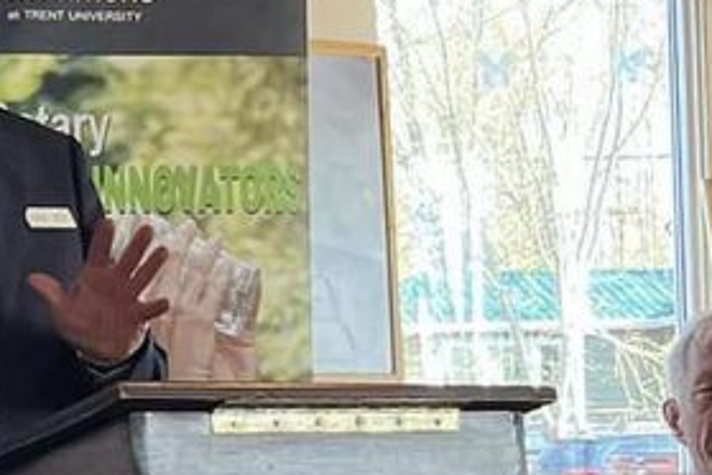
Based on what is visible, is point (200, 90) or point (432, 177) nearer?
point (200, 90)

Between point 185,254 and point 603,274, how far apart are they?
1747 mm

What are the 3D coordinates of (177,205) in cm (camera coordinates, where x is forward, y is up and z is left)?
(330, 5, 27)

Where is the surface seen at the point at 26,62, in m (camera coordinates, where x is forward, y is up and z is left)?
(3.21, 0.25, 0.48)

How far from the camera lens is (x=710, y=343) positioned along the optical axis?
2973mm

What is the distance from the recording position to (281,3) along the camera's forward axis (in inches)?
133

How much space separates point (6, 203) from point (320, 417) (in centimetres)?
59

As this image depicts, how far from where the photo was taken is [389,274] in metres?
3.90

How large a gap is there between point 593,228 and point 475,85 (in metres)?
0.43

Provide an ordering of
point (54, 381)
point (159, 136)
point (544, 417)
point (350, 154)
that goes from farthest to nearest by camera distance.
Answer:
point (544, 417) > point (350, 154) > point (159, 136) > point (54, 381)

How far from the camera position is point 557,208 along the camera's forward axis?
15.7ft

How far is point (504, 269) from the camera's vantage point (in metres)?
4.66

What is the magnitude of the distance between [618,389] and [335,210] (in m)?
1.13

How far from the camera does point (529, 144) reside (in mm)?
4734

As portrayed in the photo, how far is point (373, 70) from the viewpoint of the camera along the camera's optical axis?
13.0ft

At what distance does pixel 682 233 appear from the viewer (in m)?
4.98

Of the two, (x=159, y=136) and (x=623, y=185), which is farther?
(x=623, y=185)

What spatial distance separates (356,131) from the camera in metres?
3.95

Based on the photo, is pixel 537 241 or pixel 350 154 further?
pixel 537 241

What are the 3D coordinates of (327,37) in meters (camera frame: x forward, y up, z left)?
(3.89, 0.35, 0.05)

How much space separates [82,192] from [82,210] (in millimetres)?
27

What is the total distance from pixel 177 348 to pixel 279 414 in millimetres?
1799

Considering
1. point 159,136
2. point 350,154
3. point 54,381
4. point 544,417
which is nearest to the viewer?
point 54,381
